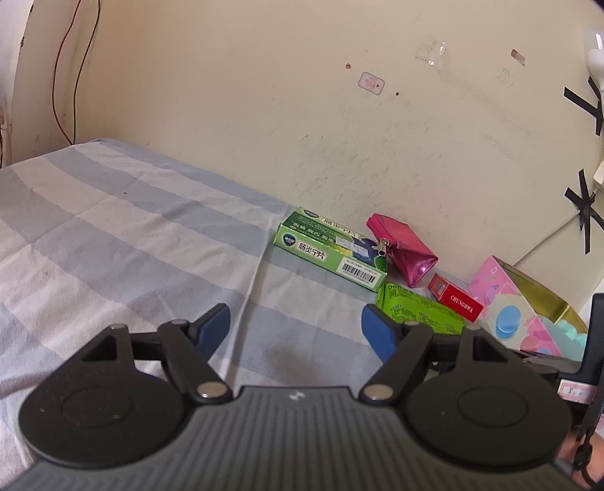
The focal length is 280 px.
**What's the depth to the striped sheet at 113,234 (cm)? Answer in a sentence.**
The distance between the lens and the striped sheet at 113,234 is 22.3 cm.

